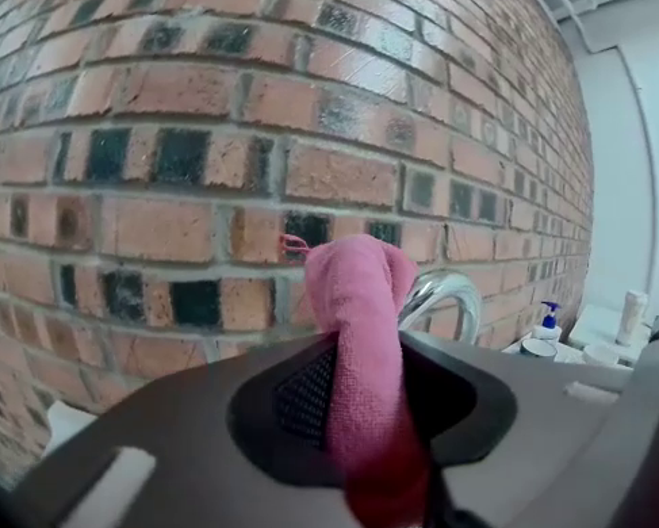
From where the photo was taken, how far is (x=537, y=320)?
0.407 metres

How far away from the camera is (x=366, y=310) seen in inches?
3.79

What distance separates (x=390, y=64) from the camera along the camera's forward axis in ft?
0.522

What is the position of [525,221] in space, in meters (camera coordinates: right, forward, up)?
(0.388, 0.290, 0.075)

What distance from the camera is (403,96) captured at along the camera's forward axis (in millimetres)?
173

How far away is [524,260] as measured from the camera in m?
0.313

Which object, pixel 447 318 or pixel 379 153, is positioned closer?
pixel 379 153

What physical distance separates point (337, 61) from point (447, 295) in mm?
242

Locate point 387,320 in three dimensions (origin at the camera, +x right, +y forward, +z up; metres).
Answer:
(0.027, 0.094, -0.027)

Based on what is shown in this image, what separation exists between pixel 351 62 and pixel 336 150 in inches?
4.06

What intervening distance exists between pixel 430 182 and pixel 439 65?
174 millimetres

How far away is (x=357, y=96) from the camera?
0.163 m

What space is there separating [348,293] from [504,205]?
340 mm

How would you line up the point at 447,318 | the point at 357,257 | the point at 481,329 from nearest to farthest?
the point at 357,257, the point at 447,318, the point at 481,329

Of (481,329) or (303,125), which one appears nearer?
(303,125)

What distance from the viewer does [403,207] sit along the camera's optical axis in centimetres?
20.6

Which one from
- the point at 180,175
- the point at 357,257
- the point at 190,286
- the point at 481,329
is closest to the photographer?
the point at 357,257

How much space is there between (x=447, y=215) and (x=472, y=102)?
19.0 cm

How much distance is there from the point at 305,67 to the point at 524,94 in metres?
0.485

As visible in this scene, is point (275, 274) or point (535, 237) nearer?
point (275, 274)

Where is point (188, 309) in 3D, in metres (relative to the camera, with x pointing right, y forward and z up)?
(-0.127, 0.172, -0.043)

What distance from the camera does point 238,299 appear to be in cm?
18.2

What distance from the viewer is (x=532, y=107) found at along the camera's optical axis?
24.0 centimetres
